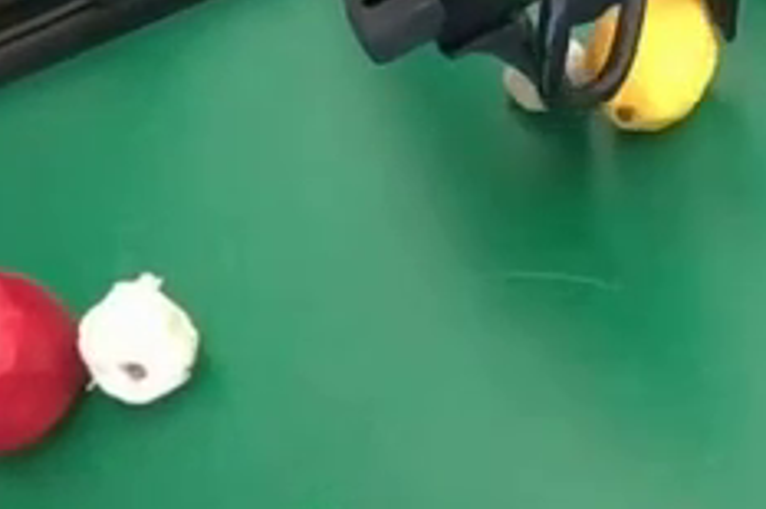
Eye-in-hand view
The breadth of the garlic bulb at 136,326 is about 42 millimetres.
